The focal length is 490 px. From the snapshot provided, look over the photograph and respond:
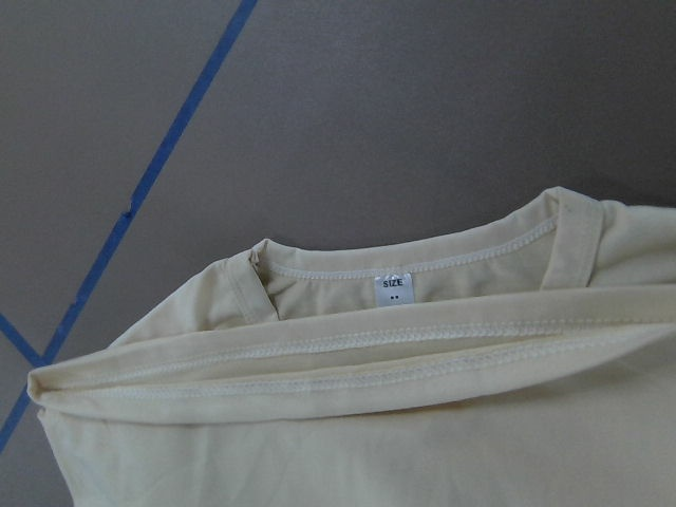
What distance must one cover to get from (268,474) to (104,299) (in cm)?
15.7

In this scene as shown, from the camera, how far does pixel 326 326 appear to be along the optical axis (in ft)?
0.844

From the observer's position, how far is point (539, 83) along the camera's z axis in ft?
0.759

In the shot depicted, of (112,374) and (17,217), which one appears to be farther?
(17,217)

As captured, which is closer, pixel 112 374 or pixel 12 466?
pixel 112 374

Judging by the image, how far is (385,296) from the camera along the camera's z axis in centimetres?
25.2

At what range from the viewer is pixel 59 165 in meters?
0.341

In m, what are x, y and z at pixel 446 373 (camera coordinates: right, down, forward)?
(0.051, 0.058, 0.233)

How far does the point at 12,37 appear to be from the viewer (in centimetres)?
36.4

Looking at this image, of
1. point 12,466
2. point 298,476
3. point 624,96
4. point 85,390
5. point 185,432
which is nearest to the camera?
point 624,96

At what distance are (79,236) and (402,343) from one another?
0.232 meters

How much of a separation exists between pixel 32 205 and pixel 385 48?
271mm

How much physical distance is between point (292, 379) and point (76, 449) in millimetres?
160

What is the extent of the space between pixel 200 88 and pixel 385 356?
0.196 metres

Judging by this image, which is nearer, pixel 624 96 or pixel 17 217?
pixel 624 96

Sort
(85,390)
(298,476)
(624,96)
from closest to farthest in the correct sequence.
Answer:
(624,96), (298,476), (85,390)

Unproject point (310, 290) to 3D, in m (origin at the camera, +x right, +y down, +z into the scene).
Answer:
(-0.016, 0.021, 0.267)

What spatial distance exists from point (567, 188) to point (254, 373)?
0.186 m

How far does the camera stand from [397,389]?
0.791 feet

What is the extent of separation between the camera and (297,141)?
0.276 metres

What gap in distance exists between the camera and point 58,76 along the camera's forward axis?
34.5 cm

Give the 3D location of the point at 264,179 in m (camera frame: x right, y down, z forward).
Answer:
(-0.043, -0.042, 0.282)

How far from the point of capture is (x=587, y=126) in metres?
0.223
